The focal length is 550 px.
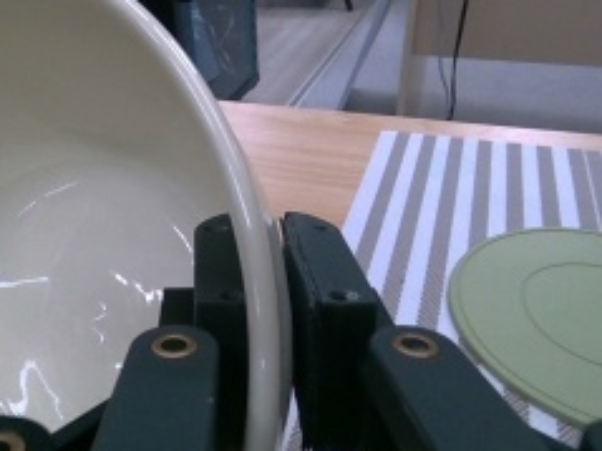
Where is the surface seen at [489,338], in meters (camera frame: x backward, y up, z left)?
(-0.308, -0.060, -0.098)

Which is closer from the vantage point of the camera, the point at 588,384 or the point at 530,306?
the point at 588,384

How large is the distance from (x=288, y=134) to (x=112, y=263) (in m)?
0.398

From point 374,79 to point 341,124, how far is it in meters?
1.612

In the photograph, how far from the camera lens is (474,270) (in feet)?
1.162

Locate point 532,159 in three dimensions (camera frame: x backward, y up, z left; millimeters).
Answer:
(-475, 53, -184)

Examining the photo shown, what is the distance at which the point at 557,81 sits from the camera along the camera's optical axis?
236.6 cm

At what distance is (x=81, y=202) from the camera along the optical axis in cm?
13.4

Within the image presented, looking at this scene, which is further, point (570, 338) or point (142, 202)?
point (570, 338)

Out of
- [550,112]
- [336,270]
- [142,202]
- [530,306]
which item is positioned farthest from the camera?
[550,112]

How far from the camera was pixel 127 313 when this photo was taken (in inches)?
5.24

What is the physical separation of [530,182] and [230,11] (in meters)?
1.764

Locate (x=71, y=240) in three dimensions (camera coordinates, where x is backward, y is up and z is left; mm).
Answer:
(-134, -4, 59)

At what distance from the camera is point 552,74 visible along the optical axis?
7.971 feet

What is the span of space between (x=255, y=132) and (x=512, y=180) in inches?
8.80

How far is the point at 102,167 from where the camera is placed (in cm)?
13.2

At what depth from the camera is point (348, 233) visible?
1.287 feet

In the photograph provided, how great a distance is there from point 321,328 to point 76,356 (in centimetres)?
9.4

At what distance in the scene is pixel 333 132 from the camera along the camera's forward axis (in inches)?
20.60

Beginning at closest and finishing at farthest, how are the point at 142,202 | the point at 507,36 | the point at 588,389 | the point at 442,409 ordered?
the point at 442,409 → the point at 142,202 → the point at 588,389 → the point at 507,36

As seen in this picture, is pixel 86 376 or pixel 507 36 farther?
pixel 507 36

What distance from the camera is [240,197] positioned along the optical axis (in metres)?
0.076

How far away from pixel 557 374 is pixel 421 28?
1.459 m
